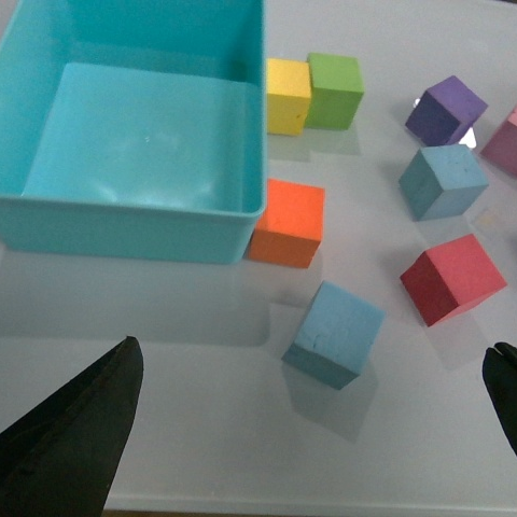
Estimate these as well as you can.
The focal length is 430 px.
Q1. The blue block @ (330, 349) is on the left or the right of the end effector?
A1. right

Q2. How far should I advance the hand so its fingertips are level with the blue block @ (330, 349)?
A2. approx. 7.0 in

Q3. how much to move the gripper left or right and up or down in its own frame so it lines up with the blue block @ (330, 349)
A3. 1.5 in right / 6.0 in down

